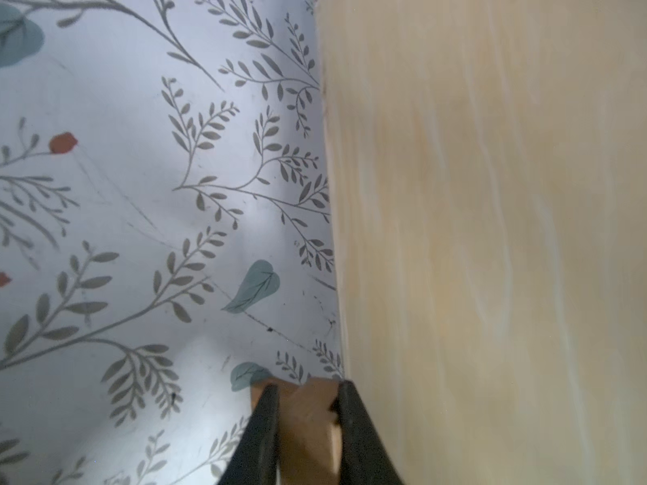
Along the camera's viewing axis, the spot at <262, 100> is 14.3 cm out.
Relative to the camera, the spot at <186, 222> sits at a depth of 11.2 cm.
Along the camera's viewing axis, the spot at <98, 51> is 9.5 cm out.
